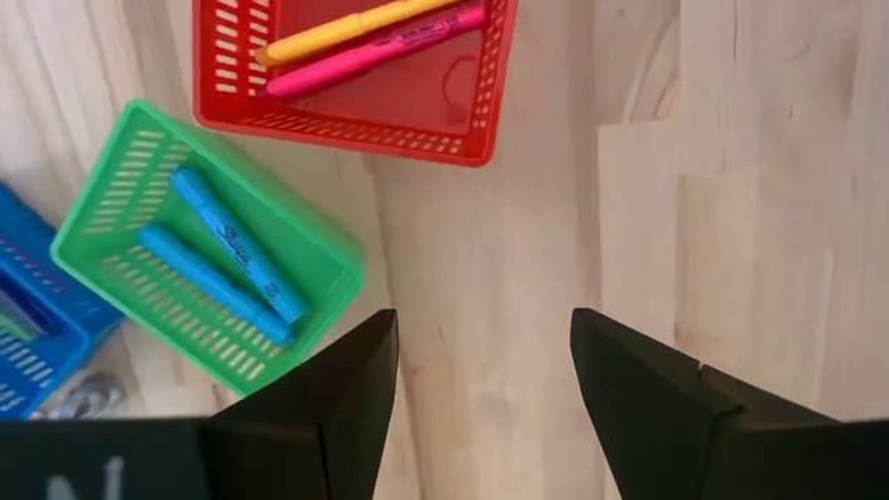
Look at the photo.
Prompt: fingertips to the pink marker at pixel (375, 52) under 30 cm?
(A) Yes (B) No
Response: A

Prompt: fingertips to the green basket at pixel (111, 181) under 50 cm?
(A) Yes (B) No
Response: A

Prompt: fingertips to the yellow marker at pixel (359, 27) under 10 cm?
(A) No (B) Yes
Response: A

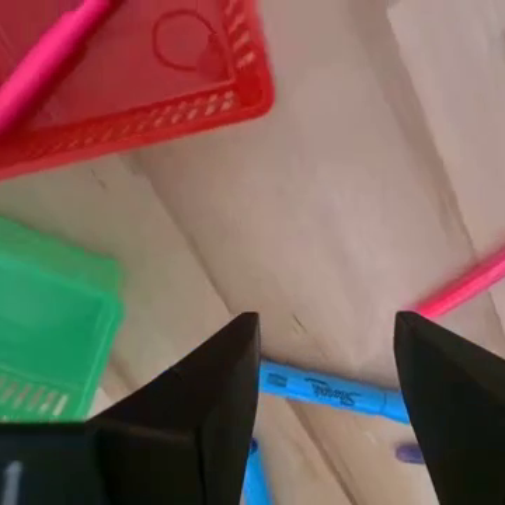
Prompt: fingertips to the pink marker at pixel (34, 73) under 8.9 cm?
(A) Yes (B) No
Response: B

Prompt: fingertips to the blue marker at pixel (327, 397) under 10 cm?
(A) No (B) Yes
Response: A

